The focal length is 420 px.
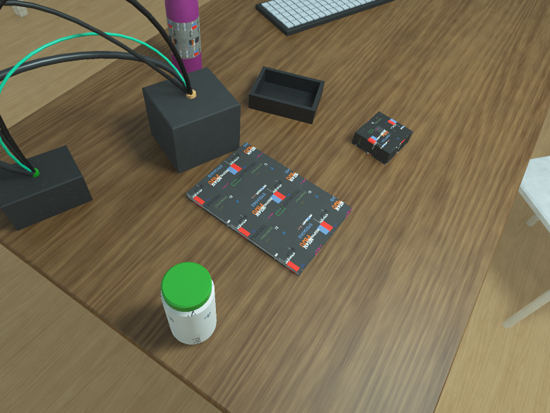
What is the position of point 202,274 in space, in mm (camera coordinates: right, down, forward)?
(-81, 76, 477)

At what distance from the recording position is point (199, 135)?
26.53 inches

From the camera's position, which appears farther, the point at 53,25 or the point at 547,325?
the point at 53,25

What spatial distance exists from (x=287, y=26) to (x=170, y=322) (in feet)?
2.423

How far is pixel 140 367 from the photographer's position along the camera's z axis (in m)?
1.389

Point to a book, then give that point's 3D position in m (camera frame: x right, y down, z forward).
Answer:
(270, 206), at (-0.007, 0.001, 0.677)

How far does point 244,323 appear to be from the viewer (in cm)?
57.3

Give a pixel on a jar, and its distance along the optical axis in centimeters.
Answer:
[189,302], 45.7 centimeters

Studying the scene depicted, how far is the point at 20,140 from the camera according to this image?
726 mm

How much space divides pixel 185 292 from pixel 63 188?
285 millimetres

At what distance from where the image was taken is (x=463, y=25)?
1073 mm

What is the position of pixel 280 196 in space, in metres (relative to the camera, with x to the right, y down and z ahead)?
(0.008, -0.016, 0.691)

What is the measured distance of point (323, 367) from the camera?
1.798 ft

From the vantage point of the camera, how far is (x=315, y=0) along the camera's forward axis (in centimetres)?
105.3

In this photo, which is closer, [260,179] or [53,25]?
[260,179]

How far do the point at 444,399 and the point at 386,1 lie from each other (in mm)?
1244

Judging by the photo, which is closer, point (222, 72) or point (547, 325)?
point (222, 72)

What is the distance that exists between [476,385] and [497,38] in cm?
110.7

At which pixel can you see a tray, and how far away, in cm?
(288, 92), 85.7 cm

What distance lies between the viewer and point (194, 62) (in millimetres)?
849

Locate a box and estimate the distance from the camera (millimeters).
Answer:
[381,138], 764 millimeters
